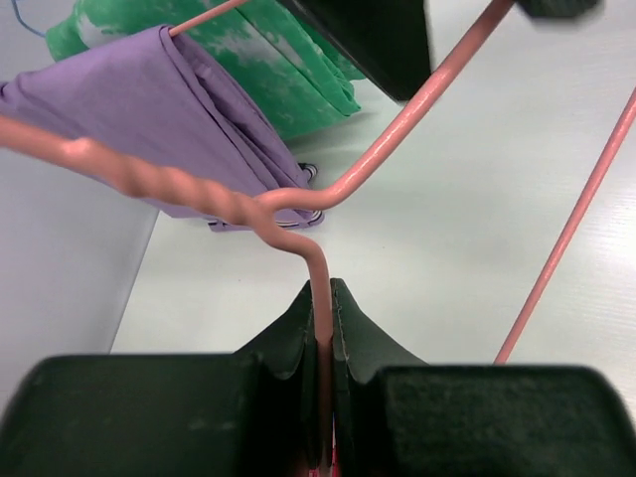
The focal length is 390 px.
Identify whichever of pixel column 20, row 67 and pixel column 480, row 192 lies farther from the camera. Pixel column 20, row 67
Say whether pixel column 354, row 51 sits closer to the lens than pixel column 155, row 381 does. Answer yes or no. No
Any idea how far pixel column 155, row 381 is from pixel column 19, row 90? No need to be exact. Roughly 42 centimetres
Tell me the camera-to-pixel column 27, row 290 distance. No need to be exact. Roughly 56 centimetres
